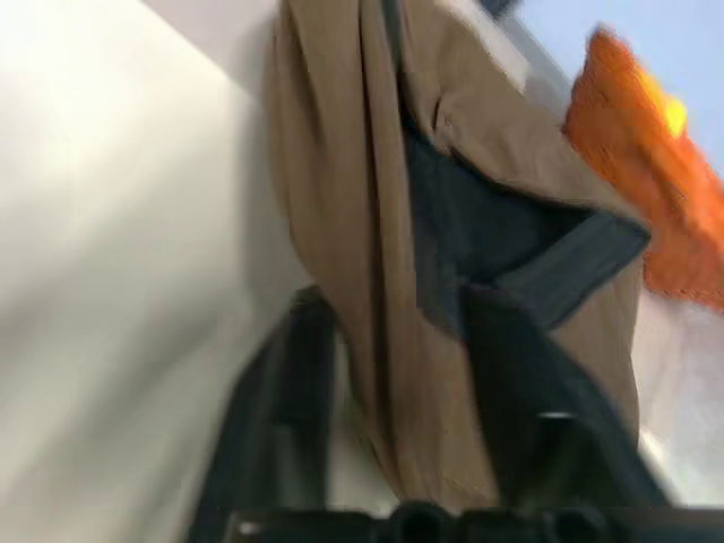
Compute the depth of point (682, 204) in camera coordinates. Give it in centimeters.
=> About 28.8 centimetres from the camera.
Roughly how far is point (231, 48) from point (87, 326) in the actual scene? Give it in centimeters.
=> roughly 10.2 centimetres
Point (442, 180) and point (105, 154): which one is nearer to the camera?
=> Point (105, 154) is the nearer one.
camera to point (231, 48) longer than camera to point (87, 326)? Return a boolean.
=> true
